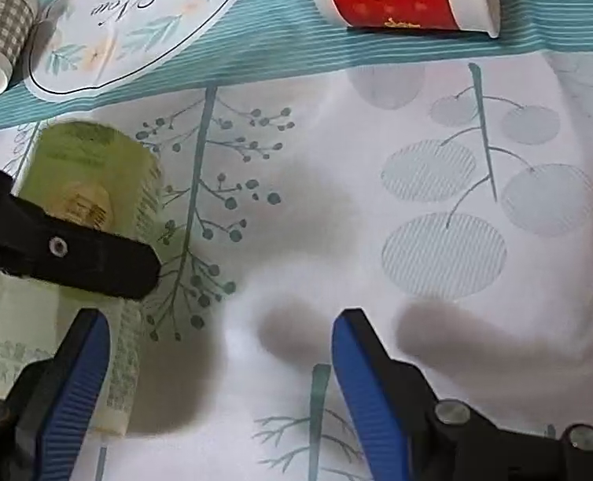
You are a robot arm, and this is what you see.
(1) Locate the tablecloth with one point.
Solution: [533, 280]
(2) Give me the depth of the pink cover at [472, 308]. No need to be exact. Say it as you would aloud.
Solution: Not found.
